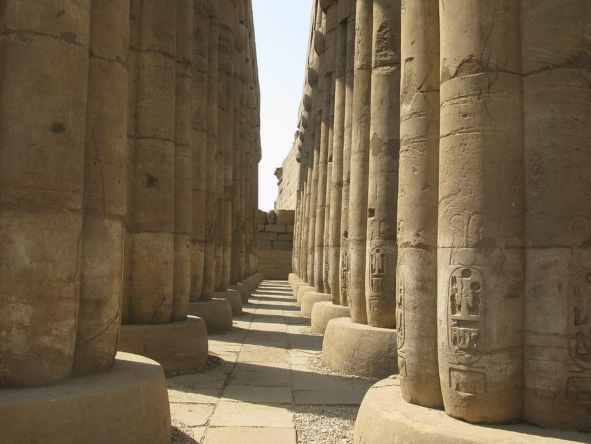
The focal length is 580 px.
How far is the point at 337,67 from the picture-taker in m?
12.0

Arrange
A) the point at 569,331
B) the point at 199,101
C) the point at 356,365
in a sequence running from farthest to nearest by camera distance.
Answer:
the point at 199,101, the point at 356,365, the point at 569,331

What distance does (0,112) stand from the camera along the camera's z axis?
153 inches

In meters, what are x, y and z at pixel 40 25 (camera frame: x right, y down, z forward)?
(-1.77, -1.35, 4.01)

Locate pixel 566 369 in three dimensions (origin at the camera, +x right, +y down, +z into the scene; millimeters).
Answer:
(1650, 897, 3533)

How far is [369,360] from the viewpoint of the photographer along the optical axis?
6.93 meters

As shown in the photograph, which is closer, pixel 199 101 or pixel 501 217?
pixel 501 217

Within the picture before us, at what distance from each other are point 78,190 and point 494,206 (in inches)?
112

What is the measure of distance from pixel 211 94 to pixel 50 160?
27.5ft

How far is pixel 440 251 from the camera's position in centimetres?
391

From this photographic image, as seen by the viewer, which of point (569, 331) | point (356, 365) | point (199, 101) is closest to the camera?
point (569, 331)

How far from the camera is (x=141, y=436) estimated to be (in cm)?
388

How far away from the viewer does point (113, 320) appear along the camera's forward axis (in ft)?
14.8

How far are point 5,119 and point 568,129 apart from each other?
3668mm

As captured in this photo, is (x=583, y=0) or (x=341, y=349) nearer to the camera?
(x=583, y=0)

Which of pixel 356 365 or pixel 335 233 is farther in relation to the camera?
pixel 335 233

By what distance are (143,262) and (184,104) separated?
8.94 feet

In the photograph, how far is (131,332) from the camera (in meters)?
6.70

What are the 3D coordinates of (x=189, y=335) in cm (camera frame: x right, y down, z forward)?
(-131, 141, 718)

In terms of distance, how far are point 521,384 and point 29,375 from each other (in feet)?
10.4

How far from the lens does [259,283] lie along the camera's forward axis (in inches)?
1114

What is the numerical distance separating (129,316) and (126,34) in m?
3.50

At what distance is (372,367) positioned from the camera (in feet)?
22.7
